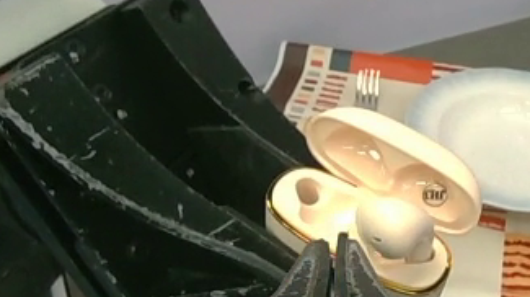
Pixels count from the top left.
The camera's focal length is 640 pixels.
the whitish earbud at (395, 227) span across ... 2cm
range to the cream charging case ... 17cm
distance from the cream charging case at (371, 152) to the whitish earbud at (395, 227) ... 3cm
